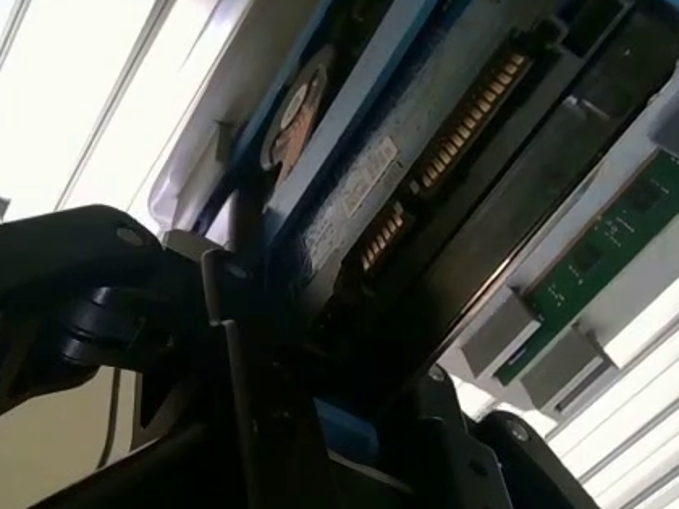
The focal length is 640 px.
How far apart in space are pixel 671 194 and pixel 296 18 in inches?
5.73

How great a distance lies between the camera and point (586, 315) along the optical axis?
11.28 inches

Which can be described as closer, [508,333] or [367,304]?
[367,304]

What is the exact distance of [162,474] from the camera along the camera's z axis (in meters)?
0.071

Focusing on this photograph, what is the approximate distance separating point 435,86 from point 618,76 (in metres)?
0.028

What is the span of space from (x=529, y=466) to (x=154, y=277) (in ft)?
0.230

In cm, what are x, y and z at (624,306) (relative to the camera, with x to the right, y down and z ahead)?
(12.3, 2.3, 28.9)

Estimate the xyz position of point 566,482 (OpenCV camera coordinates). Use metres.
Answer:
(0.037, 0.038, 0.107)

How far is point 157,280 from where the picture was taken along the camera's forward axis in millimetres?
103

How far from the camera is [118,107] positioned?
0.745ft

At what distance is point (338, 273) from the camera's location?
10.9cm

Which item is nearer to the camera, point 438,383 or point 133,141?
point 438,383

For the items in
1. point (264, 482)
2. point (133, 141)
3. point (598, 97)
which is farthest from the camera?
point (133, 141)

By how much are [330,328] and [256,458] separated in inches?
1.60

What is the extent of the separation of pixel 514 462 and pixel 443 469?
0.025m

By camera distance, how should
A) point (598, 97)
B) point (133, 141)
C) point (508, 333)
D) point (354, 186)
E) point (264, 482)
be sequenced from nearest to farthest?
point (264, 482) → point (598, 97) → point (354, 186) → point (133, 141) → point (508, 333)

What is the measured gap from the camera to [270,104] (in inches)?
7.34

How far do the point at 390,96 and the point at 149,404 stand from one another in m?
0.070

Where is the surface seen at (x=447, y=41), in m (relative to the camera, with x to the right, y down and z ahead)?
(0.018, -0.035, 0.111)

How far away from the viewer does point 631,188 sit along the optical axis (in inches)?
10.05

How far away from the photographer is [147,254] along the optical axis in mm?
102

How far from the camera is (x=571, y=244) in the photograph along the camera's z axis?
0.871 feet
